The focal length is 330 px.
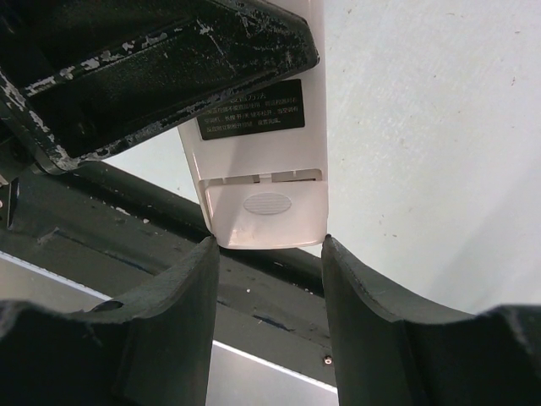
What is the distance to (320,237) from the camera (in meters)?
0.143

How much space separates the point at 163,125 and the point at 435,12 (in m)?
0.230

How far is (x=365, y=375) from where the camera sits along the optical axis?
3.01 inches

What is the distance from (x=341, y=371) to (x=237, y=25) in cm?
10.6

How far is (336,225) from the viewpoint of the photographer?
0.319 metres

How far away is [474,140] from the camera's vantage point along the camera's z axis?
0.271 meters

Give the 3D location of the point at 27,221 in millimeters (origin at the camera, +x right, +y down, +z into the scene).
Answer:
(-264, 17, 350)

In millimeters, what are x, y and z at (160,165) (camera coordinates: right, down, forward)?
(-108, -37, 311)

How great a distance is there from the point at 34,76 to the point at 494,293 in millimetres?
401

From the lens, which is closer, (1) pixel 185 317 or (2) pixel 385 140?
(1) pixel 185 317

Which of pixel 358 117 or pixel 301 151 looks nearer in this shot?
pixel 301 151

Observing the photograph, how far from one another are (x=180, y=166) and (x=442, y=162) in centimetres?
23.4

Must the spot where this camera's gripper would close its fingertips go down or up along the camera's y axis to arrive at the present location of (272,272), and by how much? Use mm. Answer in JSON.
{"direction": "down", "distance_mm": 55}

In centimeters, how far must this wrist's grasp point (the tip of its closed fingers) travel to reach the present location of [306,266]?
20.6

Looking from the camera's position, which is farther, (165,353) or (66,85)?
(66,85)

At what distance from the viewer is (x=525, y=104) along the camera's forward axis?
0.836ft

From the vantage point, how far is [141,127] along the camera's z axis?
0.103 metres

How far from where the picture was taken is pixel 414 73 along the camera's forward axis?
0.253 meters

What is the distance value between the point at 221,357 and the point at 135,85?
385 mm

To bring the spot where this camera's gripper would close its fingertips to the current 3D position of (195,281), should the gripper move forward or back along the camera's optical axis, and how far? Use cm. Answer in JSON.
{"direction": "back", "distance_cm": 5.4}

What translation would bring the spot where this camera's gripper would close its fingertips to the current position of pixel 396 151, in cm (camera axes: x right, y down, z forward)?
(10.6, -6.2, 13.3)

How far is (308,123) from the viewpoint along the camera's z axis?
0.113 metres

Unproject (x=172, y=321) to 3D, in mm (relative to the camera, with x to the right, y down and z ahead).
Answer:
(-23, 26, 75)

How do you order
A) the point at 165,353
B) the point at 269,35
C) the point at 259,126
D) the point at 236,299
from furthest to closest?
the point at 236,299 → the point at 259,126 → the point at 269,35 → the point at 165,353

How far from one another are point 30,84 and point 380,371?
11.2cm

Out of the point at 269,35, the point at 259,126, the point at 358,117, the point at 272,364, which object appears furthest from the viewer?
the point at 272,364

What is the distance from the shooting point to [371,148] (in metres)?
0.283
